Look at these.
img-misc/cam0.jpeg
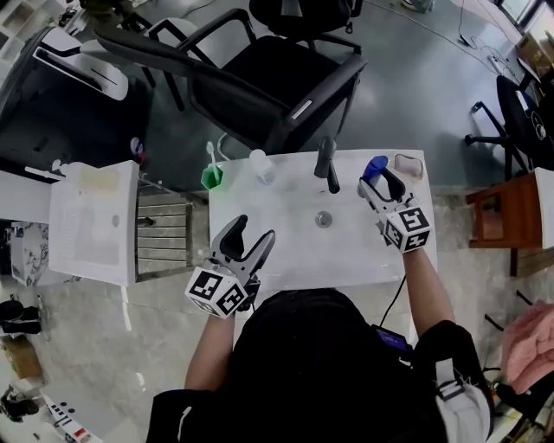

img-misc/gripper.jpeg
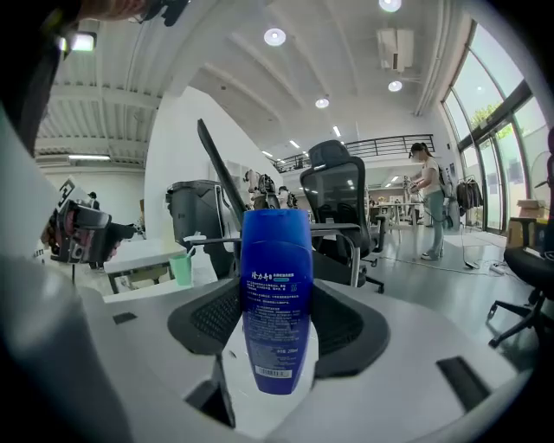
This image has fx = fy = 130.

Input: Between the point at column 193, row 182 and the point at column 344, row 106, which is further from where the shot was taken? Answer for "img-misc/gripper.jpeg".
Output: The point at column 344, row 106.
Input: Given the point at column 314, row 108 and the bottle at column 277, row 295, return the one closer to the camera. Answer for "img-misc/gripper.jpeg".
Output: The bottle at column 277, row 295.
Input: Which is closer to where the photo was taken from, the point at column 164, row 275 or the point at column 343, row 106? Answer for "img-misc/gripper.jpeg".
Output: The point at column 164, row 275.
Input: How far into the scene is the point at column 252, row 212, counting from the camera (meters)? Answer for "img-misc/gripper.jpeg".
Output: Approx. 0.08 m.
